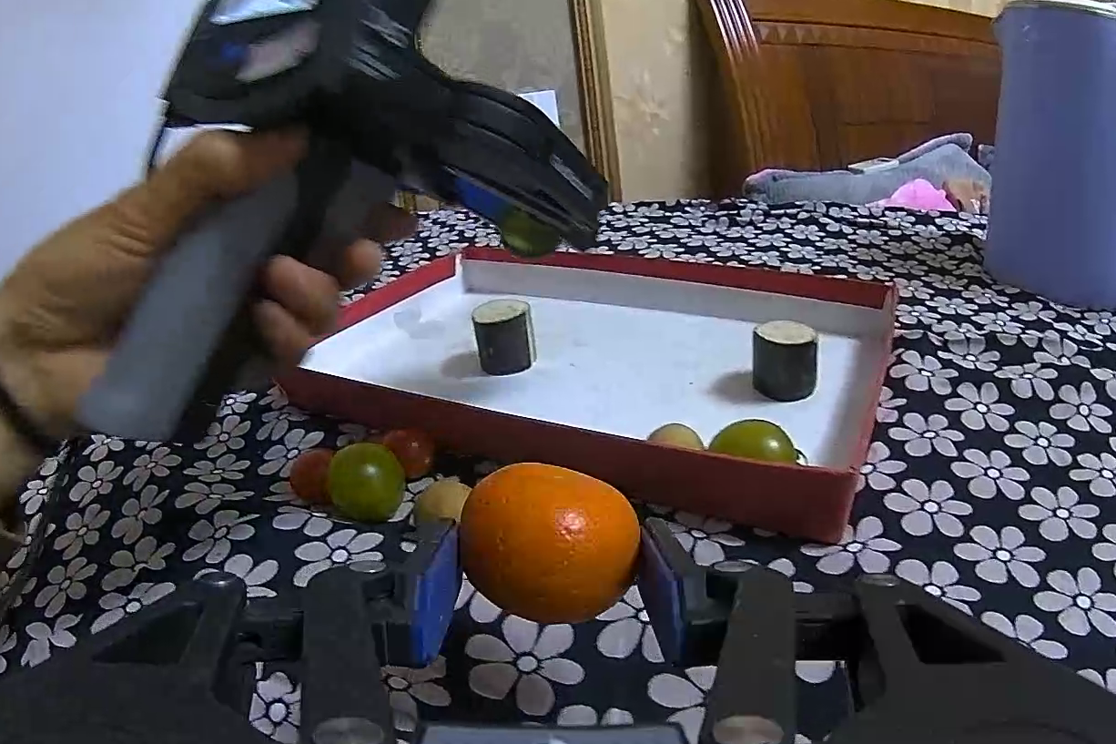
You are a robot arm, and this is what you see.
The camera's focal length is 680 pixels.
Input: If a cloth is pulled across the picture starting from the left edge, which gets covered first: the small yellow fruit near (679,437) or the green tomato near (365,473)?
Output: the green tomato
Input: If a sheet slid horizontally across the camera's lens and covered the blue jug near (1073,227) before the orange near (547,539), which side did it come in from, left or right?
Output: right
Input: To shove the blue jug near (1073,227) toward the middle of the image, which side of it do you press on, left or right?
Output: right
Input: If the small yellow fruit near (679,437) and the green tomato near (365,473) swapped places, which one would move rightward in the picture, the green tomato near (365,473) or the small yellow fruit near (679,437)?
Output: the green tomato
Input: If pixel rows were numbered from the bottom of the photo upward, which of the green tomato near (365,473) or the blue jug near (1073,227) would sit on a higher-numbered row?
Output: the blue jug
